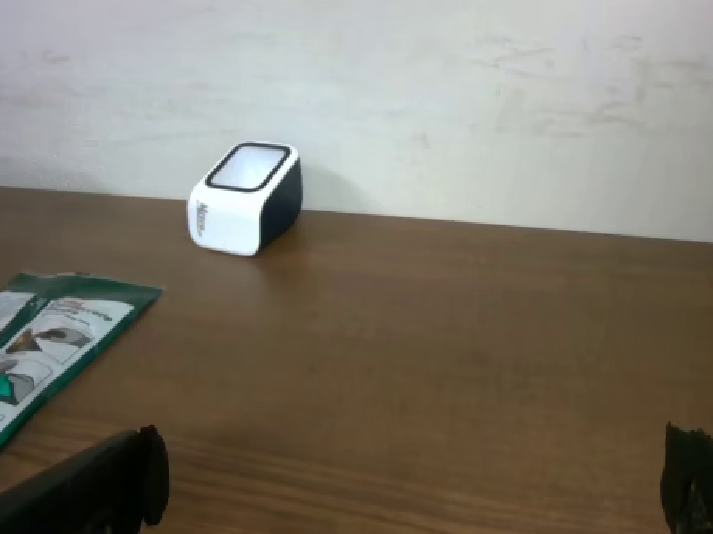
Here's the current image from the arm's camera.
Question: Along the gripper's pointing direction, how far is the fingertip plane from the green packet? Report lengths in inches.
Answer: Approx. 8.7 inches.

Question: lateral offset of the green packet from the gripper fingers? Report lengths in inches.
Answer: Left: 11.1 inches.

